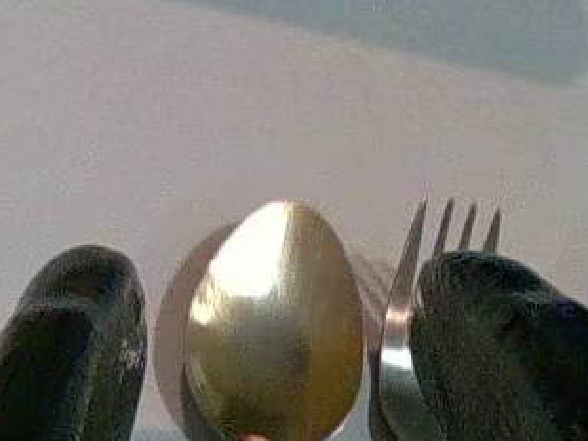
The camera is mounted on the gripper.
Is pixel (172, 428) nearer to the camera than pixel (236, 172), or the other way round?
pixel (172, 428)
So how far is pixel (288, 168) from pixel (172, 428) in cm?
approx. 7.5 centimetres
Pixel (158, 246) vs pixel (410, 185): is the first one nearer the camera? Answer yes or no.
yes
